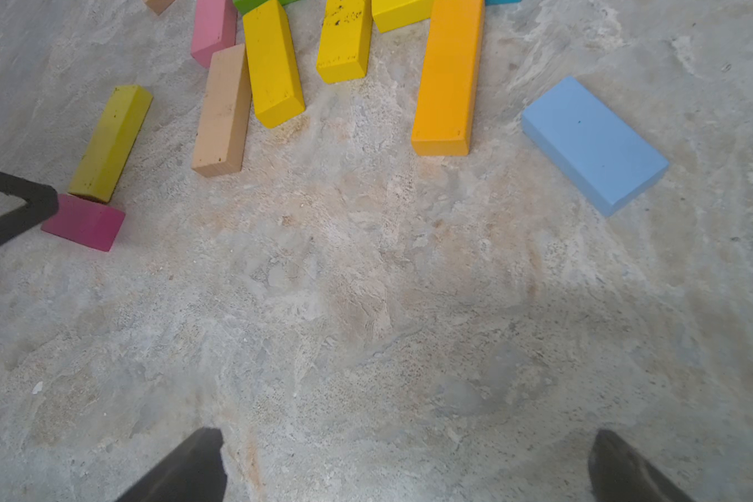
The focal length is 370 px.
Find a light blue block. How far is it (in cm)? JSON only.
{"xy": [601, 154], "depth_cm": 16.6}
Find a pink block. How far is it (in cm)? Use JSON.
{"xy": [215, 10], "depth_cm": 29.8}
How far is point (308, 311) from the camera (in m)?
0.20
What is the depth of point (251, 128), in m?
0.26
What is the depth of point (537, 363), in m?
0.16
